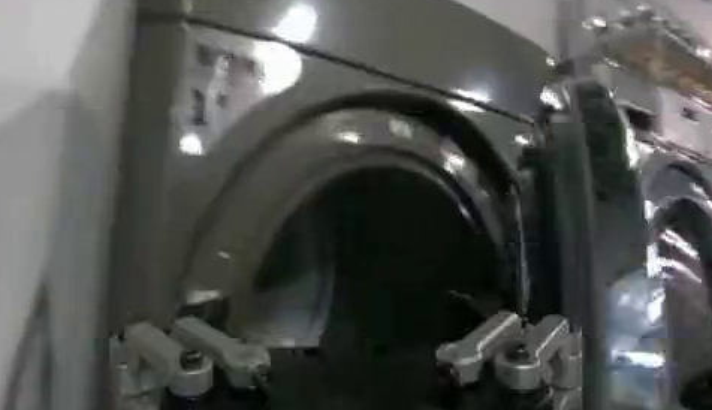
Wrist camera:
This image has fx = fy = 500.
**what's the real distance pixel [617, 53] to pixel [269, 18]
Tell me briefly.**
About 92.2 inches apart.

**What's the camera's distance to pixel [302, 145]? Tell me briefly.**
I'd say 21.0 inches.

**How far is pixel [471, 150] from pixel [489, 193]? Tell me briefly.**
Around 2.7 inches.

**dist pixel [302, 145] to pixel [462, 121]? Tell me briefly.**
Approximately 10.0 inches.

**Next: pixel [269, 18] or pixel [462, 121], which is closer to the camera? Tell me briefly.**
Pixel [269, 18].

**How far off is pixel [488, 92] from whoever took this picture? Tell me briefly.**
It's 28.5 inches away.

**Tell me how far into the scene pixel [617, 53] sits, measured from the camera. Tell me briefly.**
About 93.8 inches from the camera.

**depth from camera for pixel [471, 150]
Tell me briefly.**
Roughly 27.2 inches from the viewpoint.

